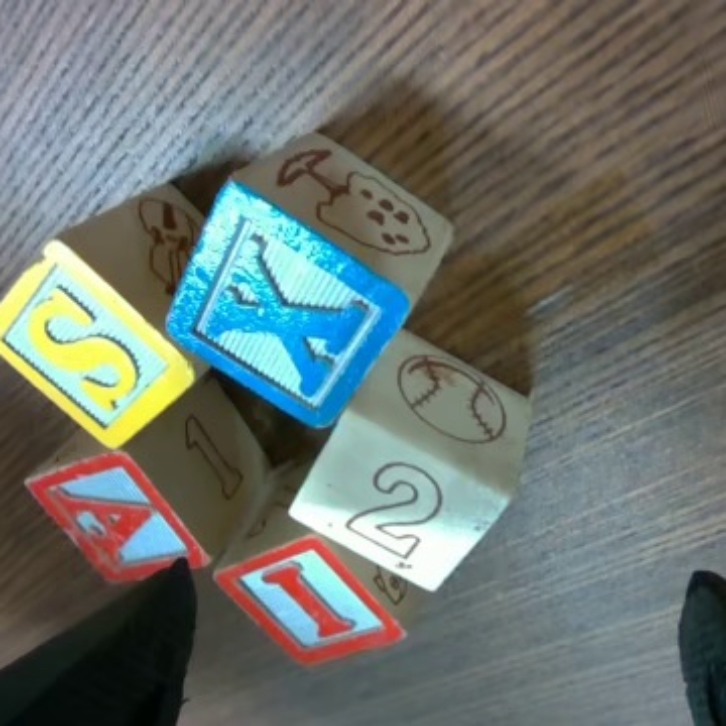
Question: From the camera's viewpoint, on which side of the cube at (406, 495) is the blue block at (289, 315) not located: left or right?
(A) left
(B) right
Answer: B

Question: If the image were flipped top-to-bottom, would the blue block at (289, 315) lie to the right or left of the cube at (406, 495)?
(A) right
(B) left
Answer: B

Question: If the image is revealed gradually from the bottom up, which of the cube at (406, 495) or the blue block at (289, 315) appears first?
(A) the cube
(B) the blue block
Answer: A

